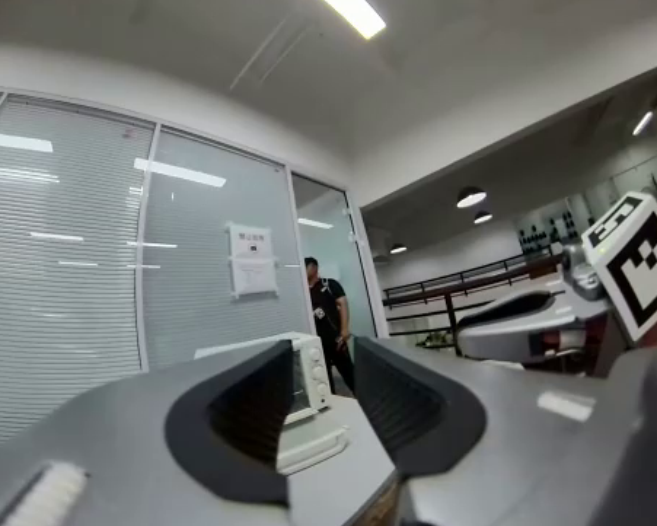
- Tell me how far into the scene pixel (233,402) sits, measured from the camera.
1. 0.28 meters 2. 0.14 meters 3. 0.07 meters
- 3
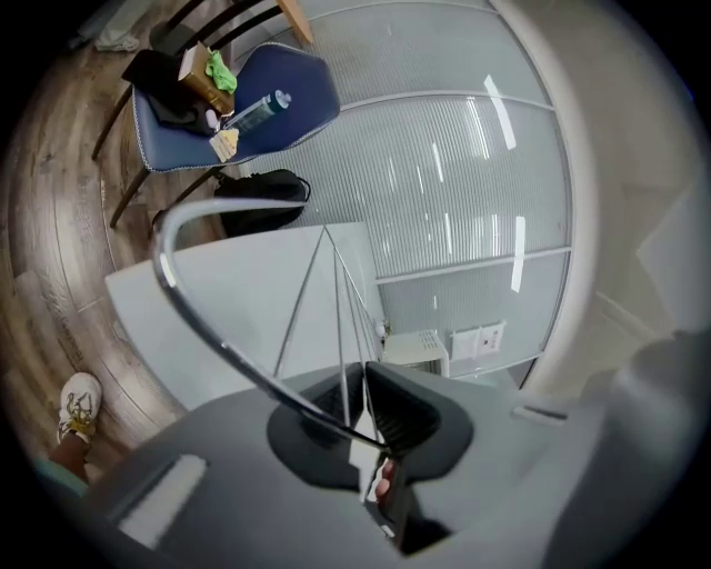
- Tell me how far into the scene pixel (312,250) sits, measured from the camera.
1. 0.14 meters 2. 0.25 meters
- 2
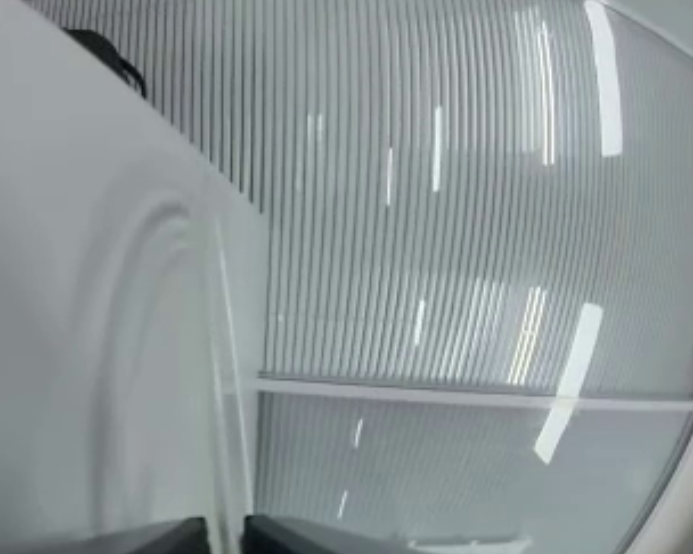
- Tell me how far into the scene pixel (274,372) sits, measured from the camera.
1. 0.39 meters 2. 0.55 meters 3. 0.77 meters
- 3
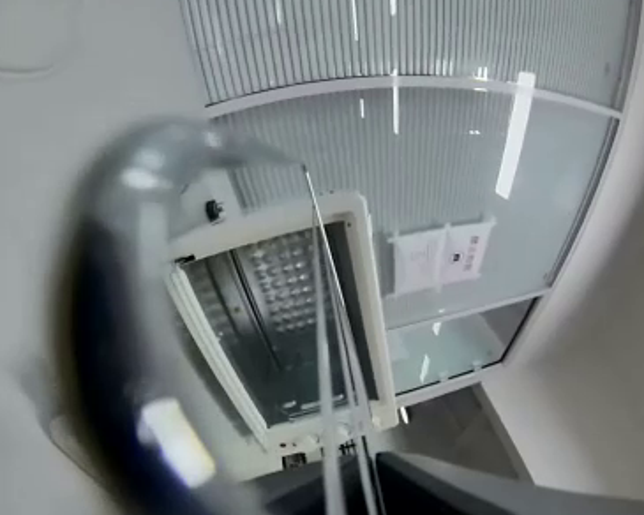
- Tell me how far into the scene pixel (390,193) sits, measured from the camera.
1. 0.51 meters 2. 0.29 meters 3. 0.91 meters 4. 1.61 meters
- 3
